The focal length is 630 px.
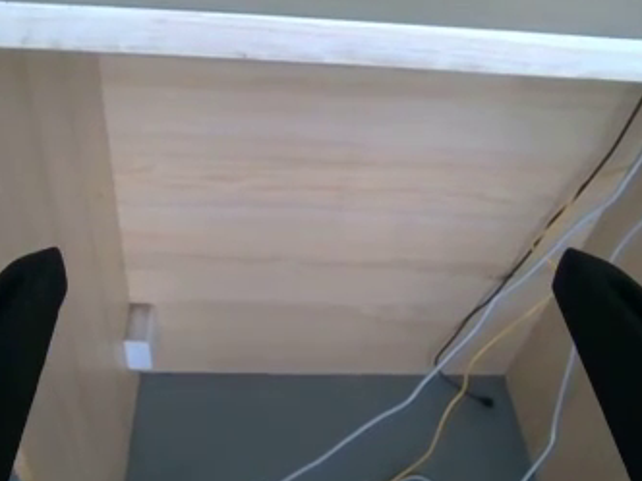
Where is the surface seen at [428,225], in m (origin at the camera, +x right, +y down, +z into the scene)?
(0.160, -0.020, 0.991)

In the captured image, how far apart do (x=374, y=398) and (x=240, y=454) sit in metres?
0.277

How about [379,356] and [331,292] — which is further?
[379,356]

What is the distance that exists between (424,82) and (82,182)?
1.418 feet

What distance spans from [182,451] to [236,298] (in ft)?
0.951

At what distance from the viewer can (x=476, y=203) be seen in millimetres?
974

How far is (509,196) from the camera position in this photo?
0.968 meters

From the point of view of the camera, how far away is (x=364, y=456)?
3.692ft

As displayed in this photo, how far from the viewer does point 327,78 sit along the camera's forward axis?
0.804 metres

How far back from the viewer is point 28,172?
50.4 cm

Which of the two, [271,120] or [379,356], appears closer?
[271,120]

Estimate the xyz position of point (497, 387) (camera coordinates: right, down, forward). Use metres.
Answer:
(0.344, 0.292, 1.263)

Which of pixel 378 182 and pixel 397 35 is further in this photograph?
pixel 378 182

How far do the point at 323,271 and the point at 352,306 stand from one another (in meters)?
0.106

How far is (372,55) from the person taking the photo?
270 mm

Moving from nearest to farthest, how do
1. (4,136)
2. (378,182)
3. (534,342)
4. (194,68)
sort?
(4,136) → (194,68) → (378,182) → (534,342)

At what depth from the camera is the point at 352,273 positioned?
1.050 meters

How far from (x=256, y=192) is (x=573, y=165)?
0.447 m

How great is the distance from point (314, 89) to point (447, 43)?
55.2 centimetres

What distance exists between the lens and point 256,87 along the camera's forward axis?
79.2cm

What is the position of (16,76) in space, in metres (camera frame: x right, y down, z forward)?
(-0.228, -0.122, 0.471)

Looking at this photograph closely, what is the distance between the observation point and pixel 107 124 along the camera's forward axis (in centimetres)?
79.7

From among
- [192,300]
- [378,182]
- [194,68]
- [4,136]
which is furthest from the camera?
[192,300]
